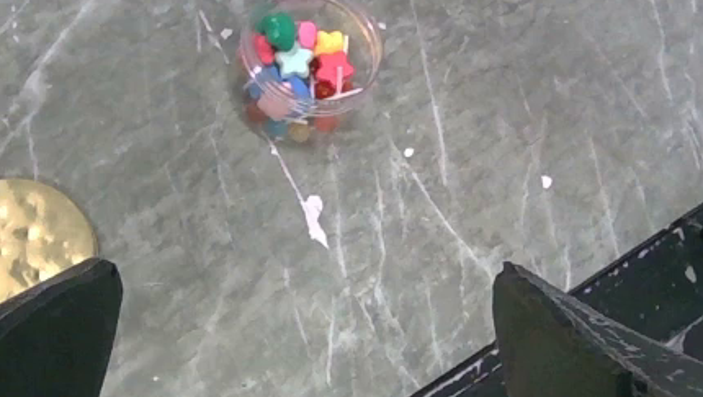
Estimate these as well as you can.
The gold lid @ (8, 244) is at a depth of 360 mm.
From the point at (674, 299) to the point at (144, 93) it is 392 mm.
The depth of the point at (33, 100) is 398 mm.
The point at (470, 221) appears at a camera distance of 475 mm.
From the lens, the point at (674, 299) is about 512 mm away.
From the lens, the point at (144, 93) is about 422 mm away.
